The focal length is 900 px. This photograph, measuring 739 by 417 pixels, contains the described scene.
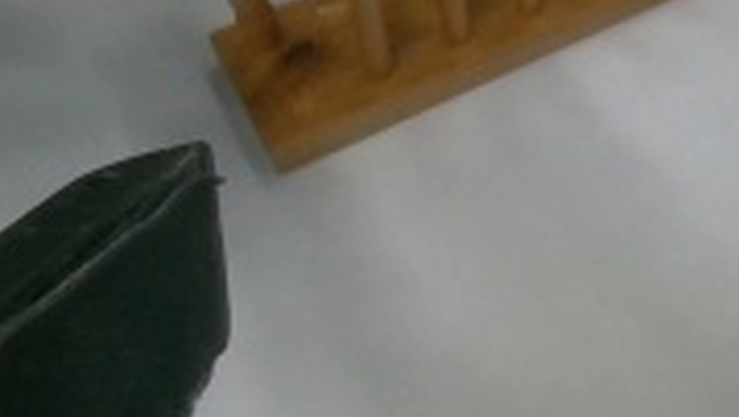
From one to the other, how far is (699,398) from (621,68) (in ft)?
0.43

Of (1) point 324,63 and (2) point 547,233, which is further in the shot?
(1) point 324,63

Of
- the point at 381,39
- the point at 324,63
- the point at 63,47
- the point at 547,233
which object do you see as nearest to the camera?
the point at 547,233

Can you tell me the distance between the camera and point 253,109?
1.039ft

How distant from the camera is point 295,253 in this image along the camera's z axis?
294mm

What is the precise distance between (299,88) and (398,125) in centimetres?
3.6

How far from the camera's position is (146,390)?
0.267 feet

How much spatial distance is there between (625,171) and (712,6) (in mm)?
91

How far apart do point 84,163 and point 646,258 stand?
195 millimetres

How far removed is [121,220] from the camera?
0.256 ft

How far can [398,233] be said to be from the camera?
29.1cm

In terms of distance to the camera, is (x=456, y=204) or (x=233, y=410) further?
(x=456, y=204)

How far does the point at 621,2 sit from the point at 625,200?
0.09 metres

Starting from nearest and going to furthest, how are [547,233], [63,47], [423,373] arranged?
1. [423,373]
2. [547,233]
3. [63,47]

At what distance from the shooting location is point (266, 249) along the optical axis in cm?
29.7

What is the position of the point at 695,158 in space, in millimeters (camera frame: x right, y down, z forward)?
(107, -16, 283)

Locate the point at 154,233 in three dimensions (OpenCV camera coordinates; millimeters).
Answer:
(-17, 2, 81)

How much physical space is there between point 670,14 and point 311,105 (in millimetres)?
140

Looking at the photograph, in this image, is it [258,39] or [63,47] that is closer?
[258,39]

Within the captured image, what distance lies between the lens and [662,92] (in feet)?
1.00

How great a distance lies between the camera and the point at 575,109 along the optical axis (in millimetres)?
308

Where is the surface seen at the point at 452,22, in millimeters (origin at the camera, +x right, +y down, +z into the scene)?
(29, -65, 310)

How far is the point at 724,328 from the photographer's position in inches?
9.65
